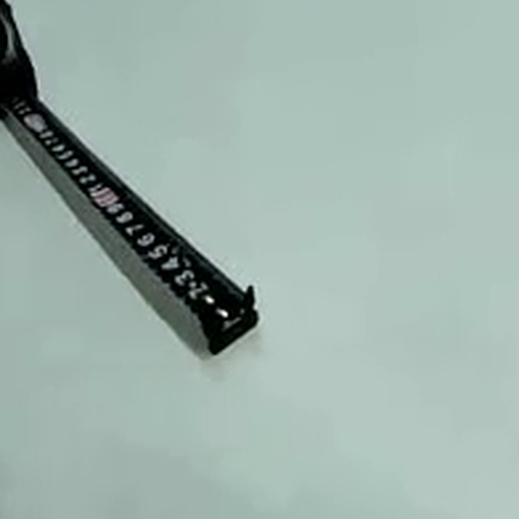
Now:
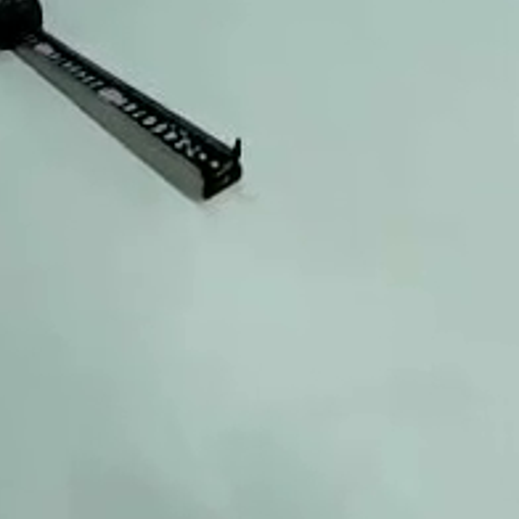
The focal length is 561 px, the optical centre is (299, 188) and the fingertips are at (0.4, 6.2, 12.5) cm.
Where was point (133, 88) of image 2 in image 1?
[129, 189]
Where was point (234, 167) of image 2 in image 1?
[246, 309]
